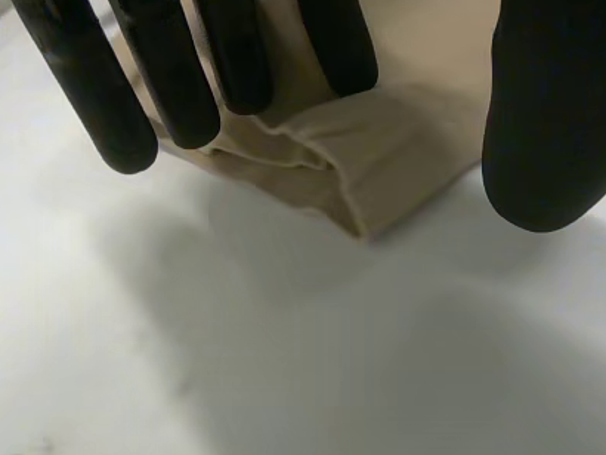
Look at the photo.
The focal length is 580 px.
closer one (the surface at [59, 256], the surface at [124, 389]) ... the surface at [124, 389]
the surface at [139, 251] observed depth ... 7 inches
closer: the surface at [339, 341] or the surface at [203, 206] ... the surface at [339, 341]
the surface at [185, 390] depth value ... 5 inches
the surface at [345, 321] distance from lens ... 5 inches
